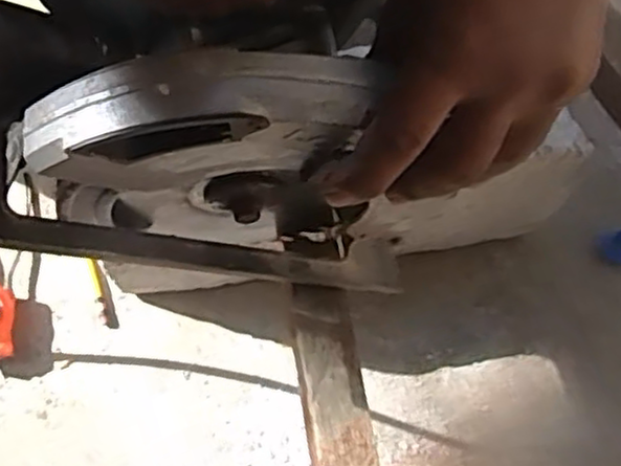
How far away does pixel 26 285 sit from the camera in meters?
0.694

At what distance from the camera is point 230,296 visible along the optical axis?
0.698 metres

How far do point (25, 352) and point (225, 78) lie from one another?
19.10 inches

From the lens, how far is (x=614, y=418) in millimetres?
698

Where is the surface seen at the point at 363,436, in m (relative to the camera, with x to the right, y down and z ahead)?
(0.027, 0.114, 0.442)

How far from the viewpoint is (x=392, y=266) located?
1.643ft

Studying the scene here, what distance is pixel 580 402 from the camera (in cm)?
70.4

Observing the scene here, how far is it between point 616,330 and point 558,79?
18.48 inches

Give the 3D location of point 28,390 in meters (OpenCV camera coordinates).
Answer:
(-0.262, 0.145, 0.664)

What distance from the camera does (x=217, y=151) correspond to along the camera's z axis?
30.9 centimetres

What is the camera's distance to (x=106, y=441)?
65.9 centimetres

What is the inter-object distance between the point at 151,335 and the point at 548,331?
14.30 inches

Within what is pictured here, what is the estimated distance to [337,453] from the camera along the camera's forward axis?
0.436 meters

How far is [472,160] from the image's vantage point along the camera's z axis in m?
0.319

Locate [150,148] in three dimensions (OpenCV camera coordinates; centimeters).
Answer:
(-6.7, -3.5, 29.4)
